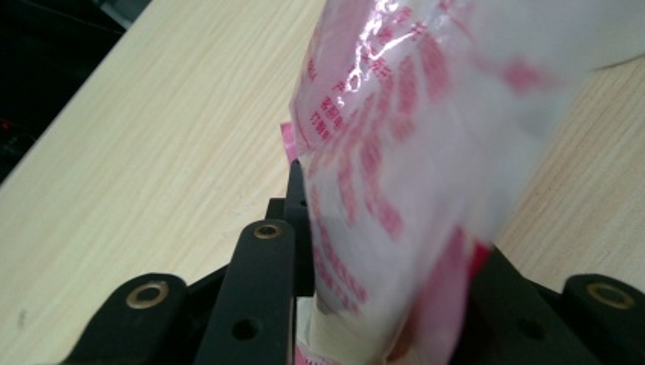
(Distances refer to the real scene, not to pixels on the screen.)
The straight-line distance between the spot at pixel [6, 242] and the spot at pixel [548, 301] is 435 mm.
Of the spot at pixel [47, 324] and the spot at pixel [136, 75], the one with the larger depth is the spot at pixel [136, 75].
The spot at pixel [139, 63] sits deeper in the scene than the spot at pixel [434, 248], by 274 mm.
